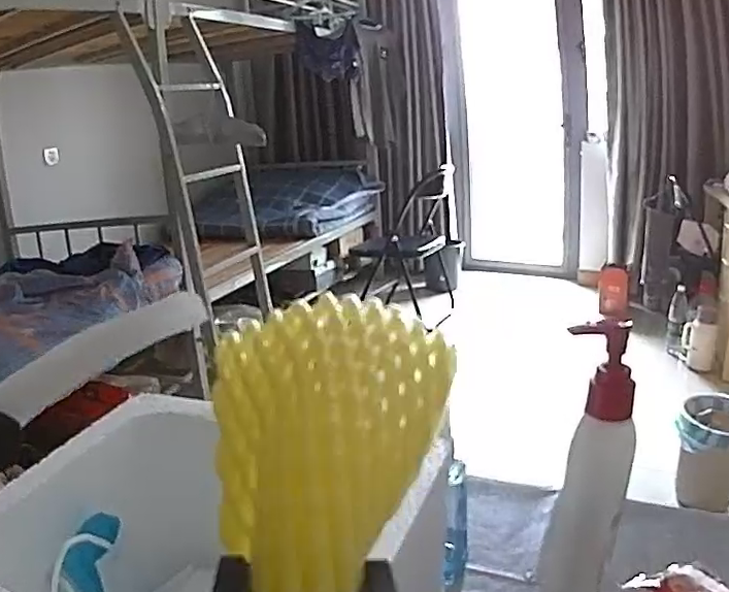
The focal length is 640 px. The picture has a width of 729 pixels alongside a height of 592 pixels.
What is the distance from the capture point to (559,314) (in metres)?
3.23

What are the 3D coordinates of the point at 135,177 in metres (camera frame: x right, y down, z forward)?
(-1.206, -0.670, 3.222)

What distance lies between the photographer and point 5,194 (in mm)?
2374

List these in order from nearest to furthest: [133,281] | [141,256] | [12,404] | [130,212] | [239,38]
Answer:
1. [12,404]
2. [133,281]
3. [141,256]
4. [239,38]
5. [130,212]

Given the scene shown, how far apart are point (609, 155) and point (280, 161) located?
208.7 centimetres

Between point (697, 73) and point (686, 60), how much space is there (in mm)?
96

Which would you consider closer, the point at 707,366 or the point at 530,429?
the point at 530,429

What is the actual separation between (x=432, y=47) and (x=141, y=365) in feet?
8.23

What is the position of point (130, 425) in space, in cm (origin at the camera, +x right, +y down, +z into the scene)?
(-12.0, 6.4, 30.4)

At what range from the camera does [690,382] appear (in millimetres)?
2403

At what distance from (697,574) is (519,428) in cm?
180.4

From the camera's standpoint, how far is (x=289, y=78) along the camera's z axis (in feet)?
13.07

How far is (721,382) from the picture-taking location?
2.37 meters

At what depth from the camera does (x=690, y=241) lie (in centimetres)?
281.8

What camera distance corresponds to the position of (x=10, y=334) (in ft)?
4.38

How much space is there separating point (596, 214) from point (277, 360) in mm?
3852

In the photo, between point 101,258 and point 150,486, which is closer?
point 150,486

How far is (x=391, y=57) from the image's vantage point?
3.69m

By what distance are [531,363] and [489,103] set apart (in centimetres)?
185.9

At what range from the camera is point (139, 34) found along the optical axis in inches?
79.47

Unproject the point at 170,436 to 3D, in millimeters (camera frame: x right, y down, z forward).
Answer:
(-99, 71, 308)

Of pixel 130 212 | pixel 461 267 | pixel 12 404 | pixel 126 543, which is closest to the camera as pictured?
pixel 12 404

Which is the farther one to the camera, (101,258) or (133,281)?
(101,258)
